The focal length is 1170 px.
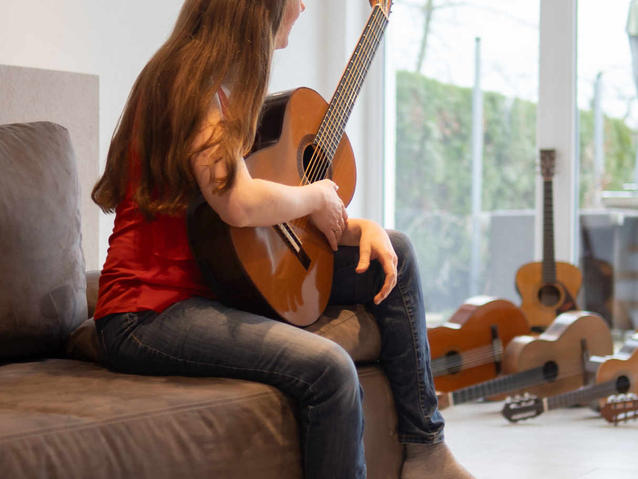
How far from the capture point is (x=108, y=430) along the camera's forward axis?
1.56 meters

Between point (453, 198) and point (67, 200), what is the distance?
311 centimetres

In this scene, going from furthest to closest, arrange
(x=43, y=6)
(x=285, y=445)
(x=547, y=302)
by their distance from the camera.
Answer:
1. (x=547, y=302)
2. (x=43, y=6)
3. (x=285, y=445)

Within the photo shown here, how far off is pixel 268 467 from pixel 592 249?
10.7 ft

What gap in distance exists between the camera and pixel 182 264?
1.95m

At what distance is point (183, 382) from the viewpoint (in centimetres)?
180

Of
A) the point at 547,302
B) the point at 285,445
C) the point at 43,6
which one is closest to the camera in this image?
the point at 285,445

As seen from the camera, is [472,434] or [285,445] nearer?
[285,445]

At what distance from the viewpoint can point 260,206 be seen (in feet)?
6.03

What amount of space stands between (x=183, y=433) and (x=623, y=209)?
3.42m

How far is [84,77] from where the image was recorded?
3239 millimetres

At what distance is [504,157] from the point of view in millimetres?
5009

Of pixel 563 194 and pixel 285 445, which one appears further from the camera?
pixel 563 194

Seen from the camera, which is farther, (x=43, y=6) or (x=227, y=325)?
(x=43, y=6)

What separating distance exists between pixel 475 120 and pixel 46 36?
83.0 inches

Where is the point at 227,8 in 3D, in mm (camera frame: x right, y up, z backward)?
(-149, 376, -1928)

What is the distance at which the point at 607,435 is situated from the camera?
368 cm

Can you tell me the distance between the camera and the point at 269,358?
1.80m

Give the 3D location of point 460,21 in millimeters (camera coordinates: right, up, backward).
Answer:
(615, 948, -5088)

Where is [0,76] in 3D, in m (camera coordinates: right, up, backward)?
(-0.80, 0.41, -3.00)

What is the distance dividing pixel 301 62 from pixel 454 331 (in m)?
1.38

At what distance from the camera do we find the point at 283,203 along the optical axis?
1879mm

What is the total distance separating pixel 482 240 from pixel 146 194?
3.33m
